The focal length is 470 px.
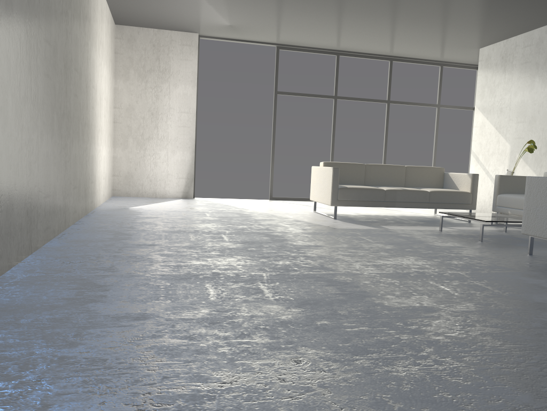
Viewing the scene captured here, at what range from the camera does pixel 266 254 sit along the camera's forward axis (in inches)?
123

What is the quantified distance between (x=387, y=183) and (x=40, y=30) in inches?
174

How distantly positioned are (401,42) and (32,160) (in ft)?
19.3

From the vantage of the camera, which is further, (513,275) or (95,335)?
(513,275)

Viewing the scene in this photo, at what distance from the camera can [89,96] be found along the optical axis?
187 inches

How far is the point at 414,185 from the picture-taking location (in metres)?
6.22

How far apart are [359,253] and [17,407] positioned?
98.7 inches

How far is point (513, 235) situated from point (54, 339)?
14.6 feet

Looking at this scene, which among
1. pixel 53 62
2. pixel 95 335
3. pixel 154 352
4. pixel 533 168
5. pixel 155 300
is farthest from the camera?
pixel 533 168

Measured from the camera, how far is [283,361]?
144 cm

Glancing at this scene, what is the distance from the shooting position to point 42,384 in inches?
48.4

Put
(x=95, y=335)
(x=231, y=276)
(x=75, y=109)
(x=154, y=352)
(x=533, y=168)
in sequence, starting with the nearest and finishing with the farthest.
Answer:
(x=154, y=352) → (x=95, y=335) → (x=231, y=276) → (x=75, y=109) → (x=533, y=168)

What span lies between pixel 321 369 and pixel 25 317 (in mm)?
1098

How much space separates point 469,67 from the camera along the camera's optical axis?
8.39 m

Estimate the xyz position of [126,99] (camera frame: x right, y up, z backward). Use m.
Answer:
(-2.17, 1.56, -7.01)

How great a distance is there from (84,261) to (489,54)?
664 centimetres

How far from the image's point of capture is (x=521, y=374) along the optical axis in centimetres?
143

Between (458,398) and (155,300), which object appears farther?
(155,300)

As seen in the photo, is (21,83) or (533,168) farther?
(533,168)

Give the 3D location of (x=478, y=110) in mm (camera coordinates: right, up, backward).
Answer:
(3145, 1452, -7254)

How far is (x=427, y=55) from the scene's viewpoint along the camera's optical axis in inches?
310

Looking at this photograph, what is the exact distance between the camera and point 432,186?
6280mm

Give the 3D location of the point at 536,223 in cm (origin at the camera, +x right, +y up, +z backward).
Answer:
(191, -13, -345)
